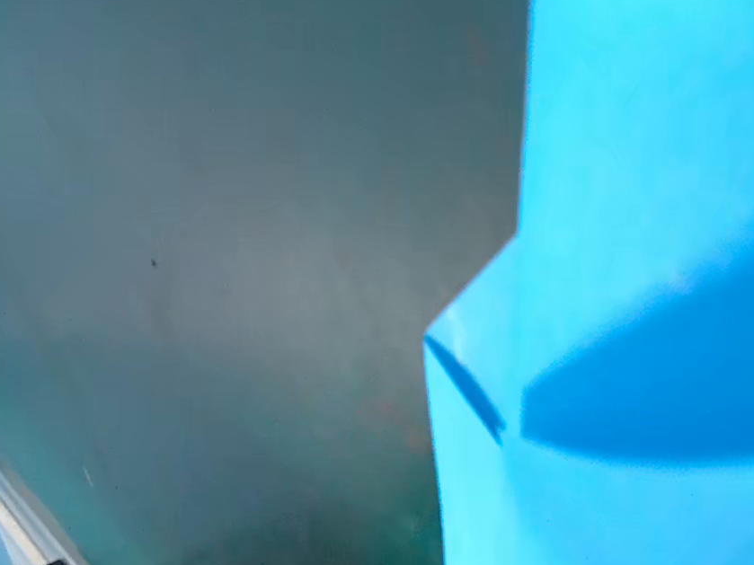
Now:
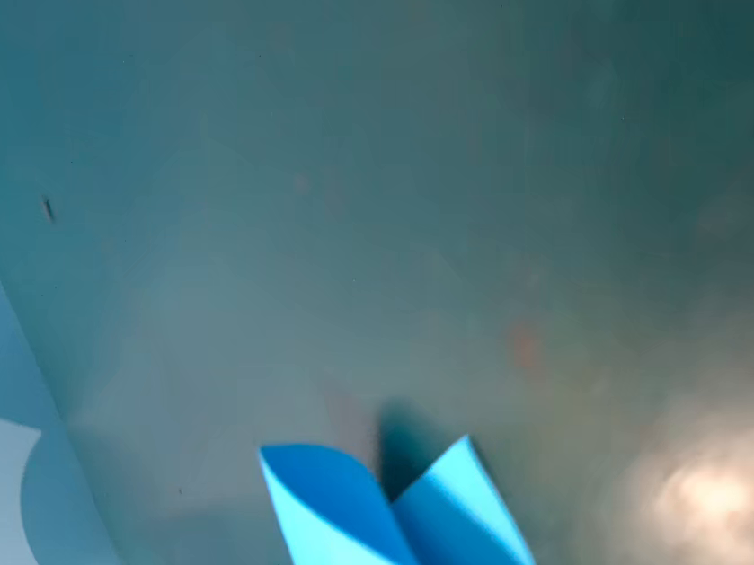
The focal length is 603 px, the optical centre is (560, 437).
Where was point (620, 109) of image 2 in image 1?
out of view
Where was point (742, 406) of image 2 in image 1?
out of view
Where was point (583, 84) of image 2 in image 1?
out of view
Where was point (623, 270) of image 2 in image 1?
out of view
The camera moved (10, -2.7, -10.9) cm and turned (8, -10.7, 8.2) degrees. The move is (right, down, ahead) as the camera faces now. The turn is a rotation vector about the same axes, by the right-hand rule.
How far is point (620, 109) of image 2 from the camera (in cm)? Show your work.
In image 1: out of view, so can't triangulate
Depth by eye: about 5.4 cm
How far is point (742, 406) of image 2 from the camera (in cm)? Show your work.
In image 1: out of view, so can't triangulate
Depth by eye: about 5.6 cm
